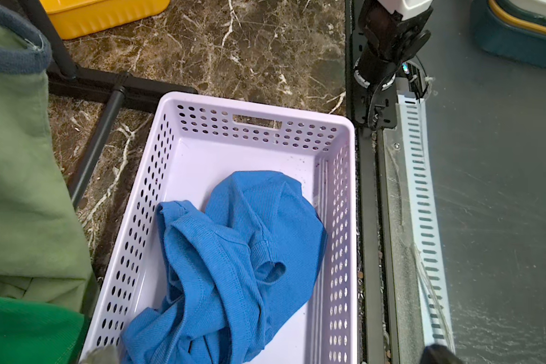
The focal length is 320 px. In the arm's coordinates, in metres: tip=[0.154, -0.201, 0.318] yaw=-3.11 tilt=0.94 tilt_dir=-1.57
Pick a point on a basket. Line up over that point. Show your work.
Basket: pixel (340, 249)
Going straight down, the gripper lands at: (255, 354)
Error right in the picture ≈ 0.100 m
Error up in the picture ≈ 0.106 m
Picture right, in the arm's axes = (cos(yaw), sin(yaw)) = (cos(-3.11), sin(-3.11)) = (-1.000, -0.032)
Picture up, in the arm's axes = (-sin(yaw), cos(yaw)) = (0.032, -1.000)
Move = error right × picture right + error up × picture up = 0.100 × (-1.000, -0.032) + 0.106 × (0.032, -1.000) = (-0.097, -0.109) m
New position = tip + move = (0.154, -0.201) + (-0.097, -0.109) = (0.057, -0.310) m
Length of the move = √((-0.097)² + (-0.109)²) = 0.146 m
Lined up to begin with (within 0.02 m)? 0.146 ≥ 0.02, so no
